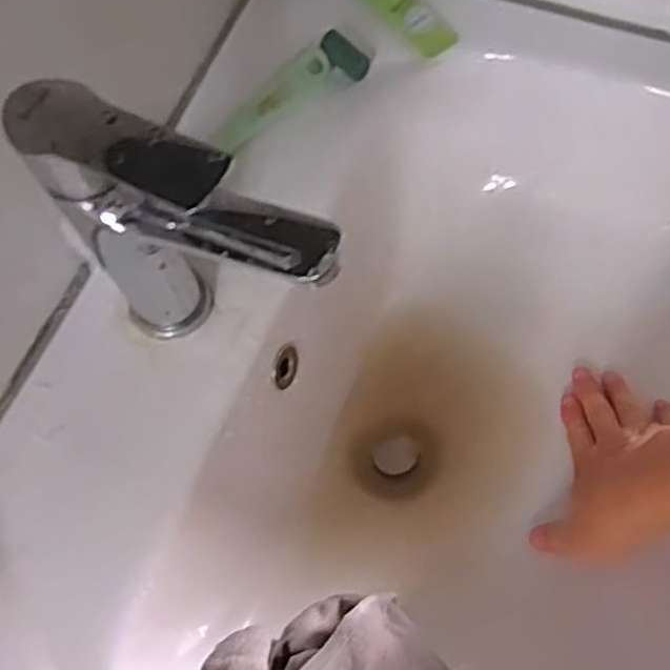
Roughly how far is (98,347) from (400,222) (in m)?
0.24

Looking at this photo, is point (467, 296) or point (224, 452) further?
point (467, 296)

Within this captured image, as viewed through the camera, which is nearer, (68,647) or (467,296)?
(68,647)

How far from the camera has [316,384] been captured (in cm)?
51.9

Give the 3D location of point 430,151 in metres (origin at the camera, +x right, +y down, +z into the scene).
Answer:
(0.074, -0.130, 0.573)

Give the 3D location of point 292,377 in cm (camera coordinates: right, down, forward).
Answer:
(-2.6, 3.1, 49.6)

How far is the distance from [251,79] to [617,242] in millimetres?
282

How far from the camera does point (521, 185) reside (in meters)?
0.57

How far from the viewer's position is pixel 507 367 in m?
0.58

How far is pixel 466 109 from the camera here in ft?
1.85

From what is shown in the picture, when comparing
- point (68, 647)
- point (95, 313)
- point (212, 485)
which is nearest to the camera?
point (68, 647)

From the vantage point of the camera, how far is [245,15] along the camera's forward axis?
1.907ft

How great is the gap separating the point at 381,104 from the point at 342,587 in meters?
0.34

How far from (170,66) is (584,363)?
0.39 m

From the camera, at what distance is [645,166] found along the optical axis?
53.4 cm

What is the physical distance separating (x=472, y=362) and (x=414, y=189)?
13.6 centimetres

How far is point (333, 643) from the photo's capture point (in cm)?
29.9

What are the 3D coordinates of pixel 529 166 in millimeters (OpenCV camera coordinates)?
(148, -122, 568)

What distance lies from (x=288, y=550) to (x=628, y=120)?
384 millimetres

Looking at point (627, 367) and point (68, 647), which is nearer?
point (68, 647)

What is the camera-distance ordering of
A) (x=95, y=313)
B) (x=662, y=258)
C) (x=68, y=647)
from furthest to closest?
(x=662, y=258)
(x=95, y=313)
(x=68, y=647)

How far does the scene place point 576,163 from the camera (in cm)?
55.5

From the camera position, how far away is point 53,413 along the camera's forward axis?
45.5 cm
